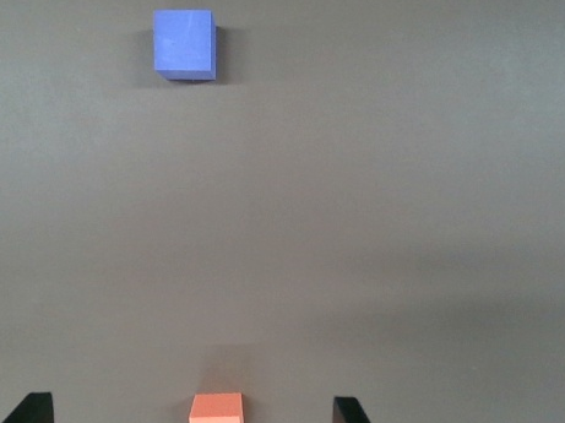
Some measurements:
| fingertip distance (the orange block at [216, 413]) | 0.44 m. |
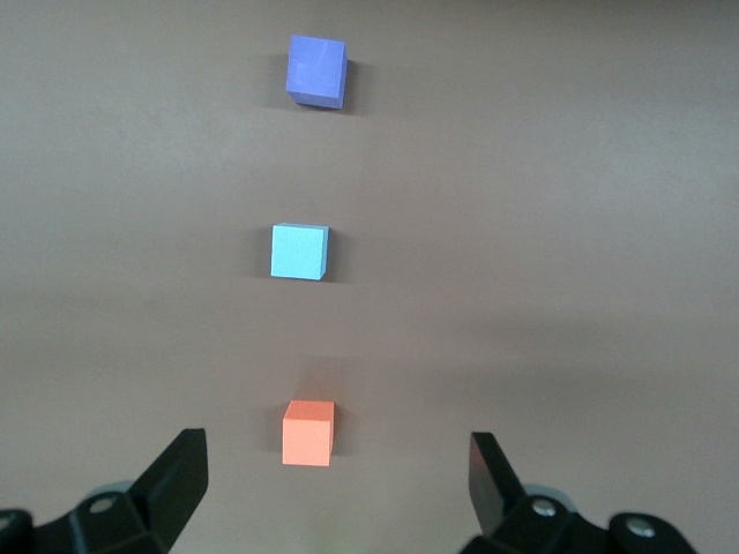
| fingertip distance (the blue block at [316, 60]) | 0.45 m. |
